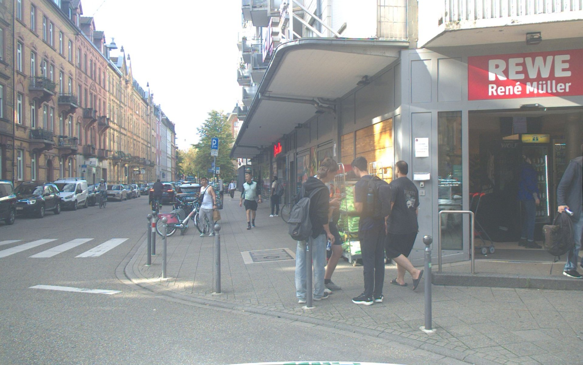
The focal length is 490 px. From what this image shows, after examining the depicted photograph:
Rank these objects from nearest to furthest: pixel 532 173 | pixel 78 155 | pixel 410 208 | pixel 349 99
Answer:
pixel 410 208 → pixel 532 173 → pixel 349 99 → pixel 78 155

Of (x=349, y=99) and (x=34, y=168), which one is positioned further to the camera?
(x=34, y=168)

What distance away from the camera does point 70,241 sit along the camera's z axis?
1400 centimetres

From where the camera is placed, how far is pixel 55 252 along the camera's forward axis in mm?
11729

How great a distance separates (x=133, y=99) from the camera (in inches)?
3101

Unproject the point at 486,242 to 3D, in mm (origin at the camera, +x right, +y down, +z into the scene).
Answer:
(3831, 1201, 9874)

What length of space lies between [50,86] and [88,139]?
14822mm

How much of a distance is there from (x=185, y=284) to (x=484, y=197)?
642cm

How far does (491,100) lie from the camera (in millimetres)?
7815

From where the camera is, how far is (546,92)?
762 centimetres

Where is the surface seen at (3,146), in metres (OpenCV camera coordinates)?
(-18.74, -2.02, 31.41)

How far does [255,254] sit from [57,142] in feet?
121

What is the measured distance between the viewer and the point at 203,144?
250ft

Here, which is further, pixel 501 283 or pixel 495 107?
pixel 495 107

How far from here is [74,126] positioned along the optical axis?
46.0 m

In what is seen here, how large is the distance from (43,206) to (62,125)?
2182 centimetres

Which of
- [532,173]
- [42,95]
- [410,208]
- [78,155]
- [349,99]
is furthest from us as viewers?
[78,155]

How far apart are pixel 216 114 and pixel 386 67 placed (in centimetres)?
7159

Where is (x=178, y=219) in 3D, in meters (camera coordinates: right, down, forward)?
(-3.61, 1.17, 15.08)

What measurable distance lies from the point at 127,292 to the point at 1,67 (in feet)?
96.8

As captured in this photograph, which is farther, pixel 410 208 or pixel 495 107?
pixel 495 107

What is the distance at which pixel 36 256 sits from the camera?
36.2 ft

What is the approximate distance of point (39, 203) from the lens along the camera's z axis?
2366 cm
